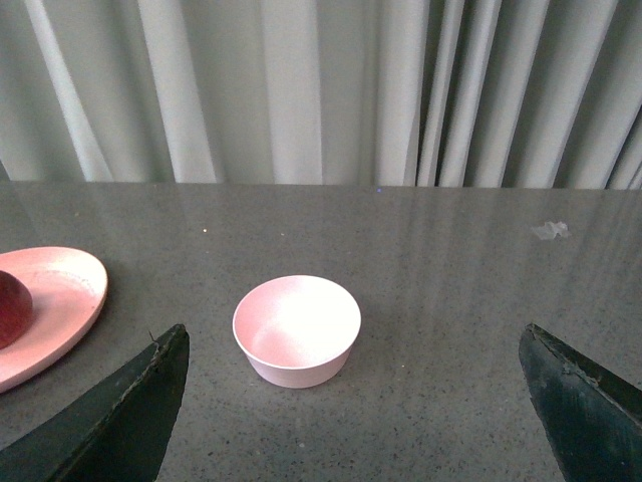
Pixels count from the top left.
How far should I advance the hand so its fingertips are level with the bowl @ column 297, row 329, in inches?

About 9.7 inches.

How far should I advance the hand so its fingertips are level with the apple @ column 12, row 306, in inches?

About 9.3 inches.

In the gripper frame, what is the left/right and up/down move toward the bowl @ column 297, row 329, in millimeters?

34 millimeters to the left / 220 millimeters down.

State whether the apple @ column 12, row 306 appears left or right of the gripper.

Left.

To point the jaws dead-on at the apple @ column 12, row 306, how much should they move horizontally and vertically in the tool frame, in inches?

12.6 inches to the left / 7.2 inches down.

